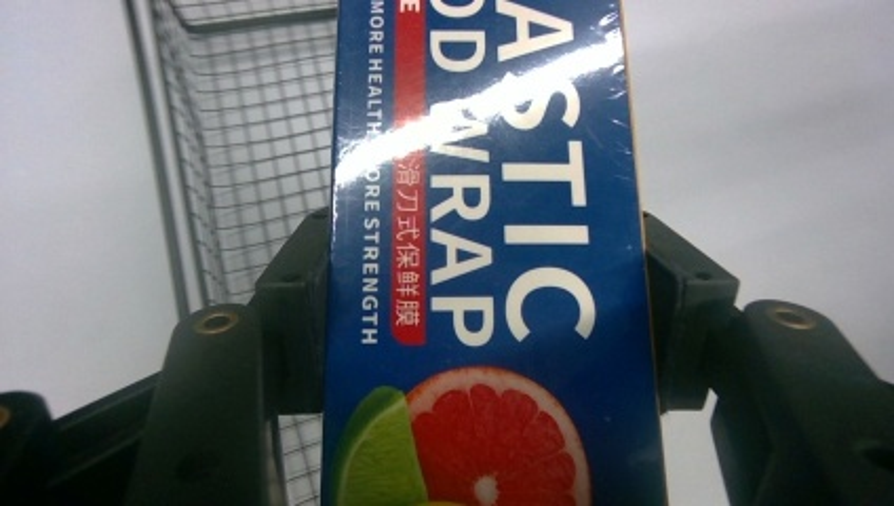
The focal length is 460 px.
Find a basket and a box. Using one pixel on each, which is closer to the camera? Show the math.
Basket: at (237, 57), depth ≈ 29.4 cm
Box: at (492, 403), depth ≈ 6.0 cm
Comparison: 6.0 < 29.4
Closer to the camera: box
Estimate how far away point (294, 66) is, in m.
0.298
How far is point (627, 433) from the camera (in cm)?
6.0
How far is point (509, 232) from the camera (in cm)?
6.5
